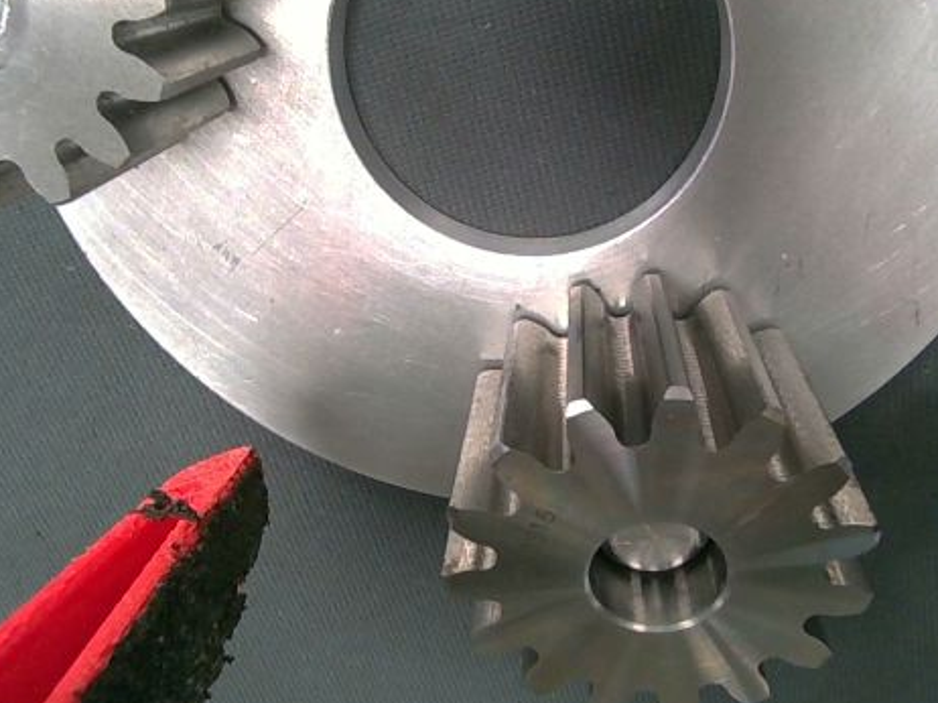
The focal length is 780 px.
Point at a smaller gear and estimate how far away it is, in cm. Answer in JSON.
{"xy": [660, 513], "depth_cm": 8.5}
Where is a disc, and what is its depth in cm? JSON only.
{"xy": [863, 171], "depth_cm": 10.4}
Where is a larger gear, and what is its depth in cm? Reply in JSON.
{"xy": [63, 43], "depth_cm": 7.5}
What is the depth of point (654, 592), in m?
0.095
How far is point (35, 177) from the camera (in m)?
0.079
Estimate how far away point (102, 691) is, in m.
0.064
